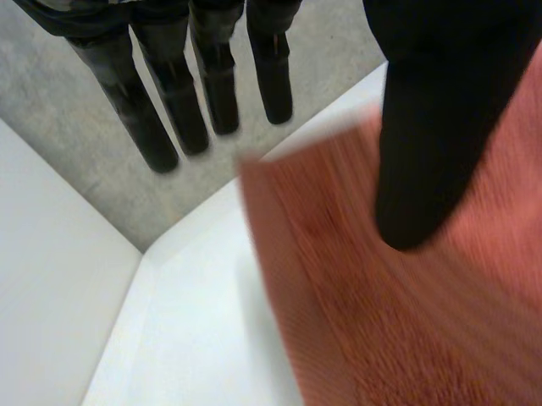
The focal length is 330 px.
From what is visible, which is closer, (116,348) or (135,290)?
(116,348)

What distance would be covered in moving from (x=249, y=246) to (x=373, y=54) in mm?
430

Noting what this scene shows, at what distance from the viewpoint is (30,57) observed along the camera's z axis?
1.596 feet

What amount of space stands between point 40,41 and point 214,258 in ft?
1.39

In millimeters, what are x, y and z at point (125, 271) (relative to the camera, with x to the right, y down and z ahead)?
(-221, 100, 501)

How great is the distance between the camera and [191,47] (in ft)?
1.70

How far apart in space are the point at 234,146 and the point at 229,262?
29.1cm

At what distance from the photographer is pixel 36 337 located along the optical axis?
0.31 m

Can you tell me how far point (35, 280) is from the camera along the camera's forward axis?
0.35 meters

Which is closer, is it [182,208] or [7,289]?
[7,289]

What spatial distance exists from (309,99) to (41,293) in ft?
1.55

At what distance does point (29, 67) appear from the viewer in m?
0.49

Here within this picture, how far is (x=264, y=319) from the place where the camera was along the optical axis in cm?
23.0

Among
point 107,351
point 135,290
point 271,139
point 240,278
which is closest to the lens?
point 240,278

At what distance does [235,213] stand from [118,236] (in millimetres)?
245

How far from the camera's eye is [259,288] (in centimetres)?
26.3

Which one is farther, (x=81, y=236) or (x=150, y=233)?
(x=150, y=233)

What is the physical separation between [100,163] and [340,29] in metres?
0.46

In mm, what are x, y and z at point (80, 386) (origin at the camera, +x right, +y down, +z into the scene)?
(-179, 170, 308)

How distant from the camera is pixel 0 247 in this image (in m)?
0.34

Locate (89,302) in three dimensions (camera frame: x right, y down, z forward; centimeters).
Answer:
(-21.8, 11.6, 39.4)

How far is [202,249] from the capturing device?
0.41 meters

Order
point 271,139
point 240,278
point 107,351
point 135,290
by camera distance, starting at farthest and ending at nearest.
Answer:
point 271,139 → point 135,290 → point 107,351 → point 240,278
